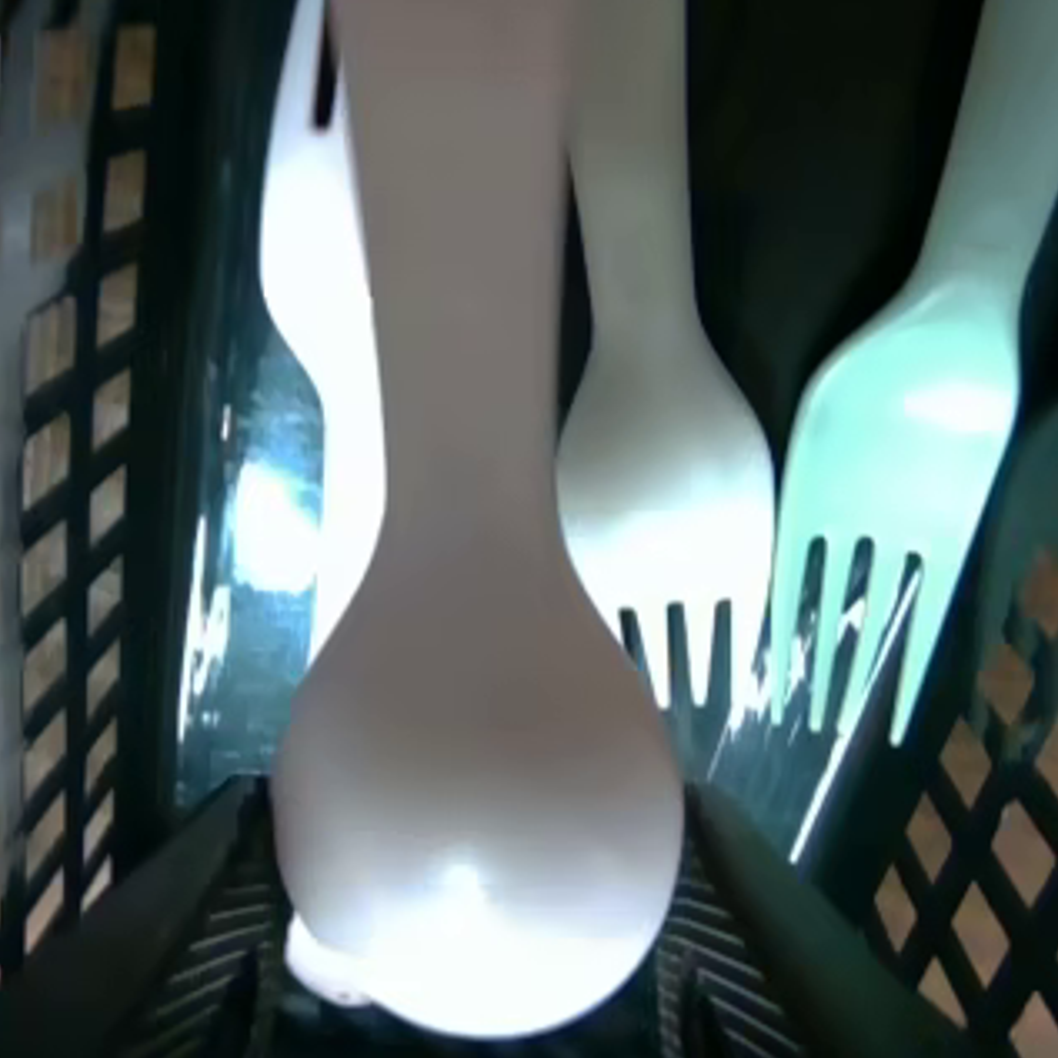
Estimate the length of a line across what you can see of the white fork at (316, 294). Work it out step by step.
True size ≈ 1.2 cm
Edges: (267, 300), (369, 289)
Size in pixels = sqrt((369 - 267)^2 + (300 - 289)^2) = 103 px
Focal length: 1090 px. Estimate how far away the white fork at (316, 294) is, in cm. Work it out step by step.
Distance from the camera = focal length * true size / size in pixels = 1090 * 1.2 / 103 = 12.7 cm
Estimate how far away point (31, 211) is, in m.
0.092
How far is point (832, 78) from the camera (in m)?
0.120
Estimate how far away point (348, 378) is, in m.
0.121
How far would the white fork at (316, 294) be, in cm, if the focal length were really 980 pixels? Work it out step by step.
Distance from the camera = focal length * true size / size in pixels = 980 * 1.2 / 103 = 11.4 cm
